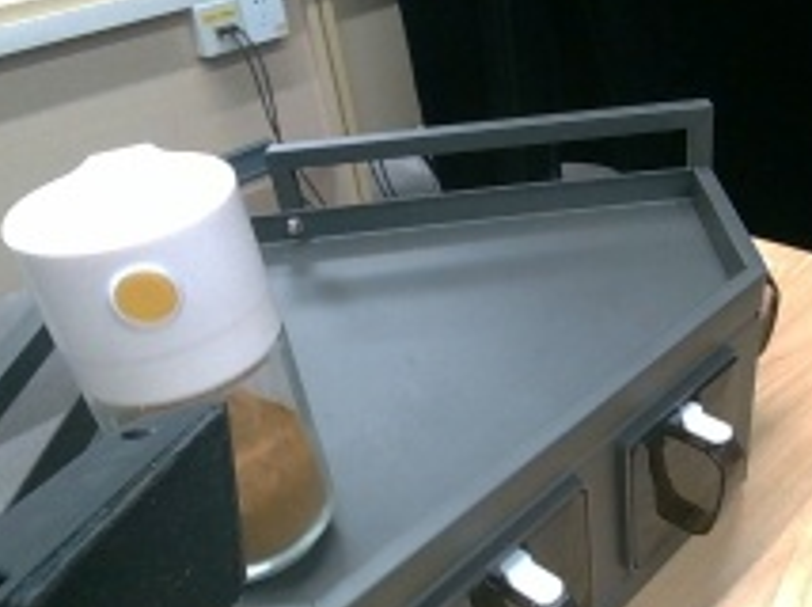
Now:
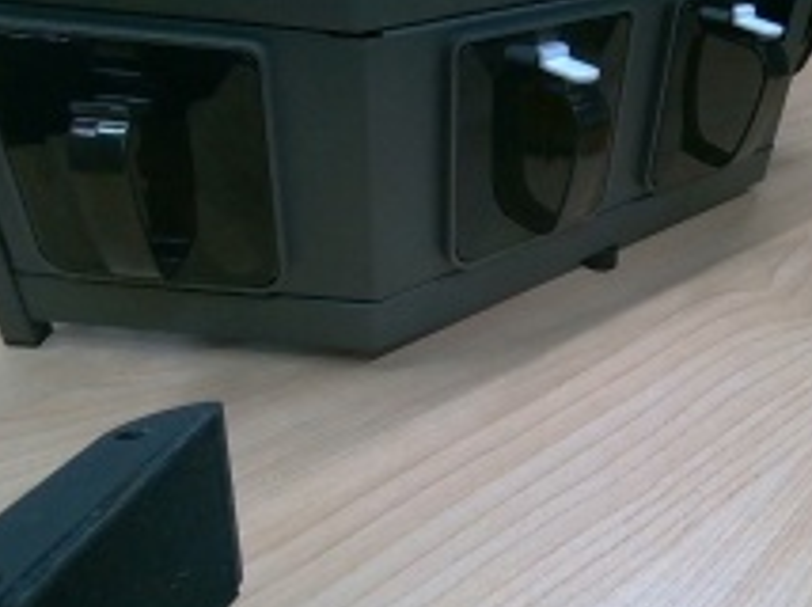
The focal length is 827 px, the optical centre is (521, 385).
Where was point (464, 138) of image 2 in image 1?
out of view
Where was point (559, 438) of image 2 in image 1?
out of view
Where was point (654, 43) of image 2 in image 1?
[610, 475]
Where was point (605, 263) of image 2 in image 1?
out of view
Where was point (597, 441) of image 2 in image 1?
out of view
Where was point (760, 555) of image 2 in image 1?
out of view
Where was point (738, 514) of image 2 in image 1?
out of view
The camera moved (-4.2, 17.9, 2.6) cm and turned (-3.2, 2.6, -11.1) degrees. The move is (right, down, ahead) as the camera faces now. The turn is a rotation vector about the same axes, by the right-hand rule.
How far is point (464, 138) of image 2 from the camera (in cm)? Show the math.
In image 1: out of view, so can't triangulate
Depth ≈ 31.8 cm
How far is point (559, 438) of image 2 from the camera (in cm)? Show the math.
In image 1: out of view, so can't triangulate
Depth ≈ 32.6 cm
